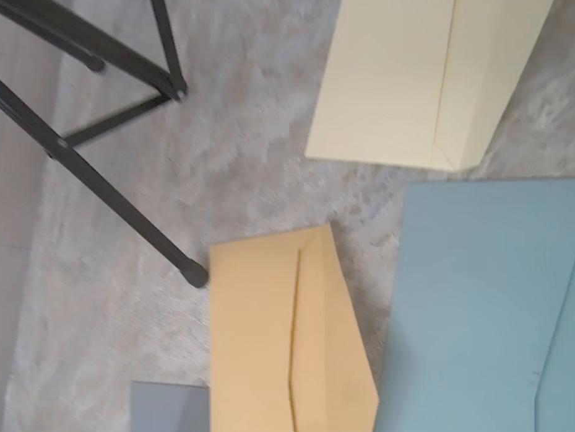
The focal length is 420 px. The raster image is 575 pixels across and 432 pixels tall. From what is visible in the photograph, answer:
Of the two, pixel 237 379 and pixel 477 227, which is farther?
pixel 237 379

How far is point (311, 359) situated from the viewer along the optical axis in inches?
12.06

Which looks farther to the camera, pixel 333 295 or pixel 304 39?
pixel 304 39

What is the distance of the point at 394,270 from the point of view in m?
0.29

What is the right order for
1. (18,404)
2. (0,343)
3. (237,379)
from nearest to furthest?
1. (237,379)
2. (18,404)
3. (0,343)

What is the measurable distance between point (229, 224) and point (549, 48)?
243mm

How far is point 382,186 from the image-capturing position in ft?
1.00

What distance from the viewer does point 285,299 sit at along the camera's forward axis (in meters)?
0.33

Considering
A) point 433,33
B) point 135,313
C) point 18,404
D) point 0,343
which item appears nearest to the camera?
point 433,33

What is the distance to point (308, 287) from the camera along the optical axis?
1.043ft

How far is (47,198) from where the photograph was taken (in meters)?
0.56

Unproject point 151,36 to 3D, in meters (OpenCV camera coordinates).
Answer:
(-0.157, -0.185, 0.478)

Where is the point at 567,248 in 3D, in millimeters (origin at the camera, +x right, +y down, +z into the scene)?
(147, 18, 245)

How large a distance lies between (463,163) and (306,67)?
0.14 metres

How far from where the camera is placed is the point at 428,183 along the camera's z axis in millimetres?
289

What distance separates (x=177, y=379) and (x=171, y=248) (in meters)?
0.12

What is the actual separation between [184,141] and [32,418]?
1.350ft

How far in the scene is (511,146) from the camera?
27.0cm

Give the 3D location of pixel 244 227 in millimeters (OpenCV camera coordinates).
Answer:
(-39, 12, 362)

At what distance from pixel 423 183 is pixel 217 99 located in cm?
20.9

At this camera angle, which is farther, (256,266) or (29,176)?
(29,176)

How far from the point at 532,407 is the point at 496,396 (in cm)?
1.7

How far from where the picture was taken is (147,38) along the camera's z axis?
0.48m
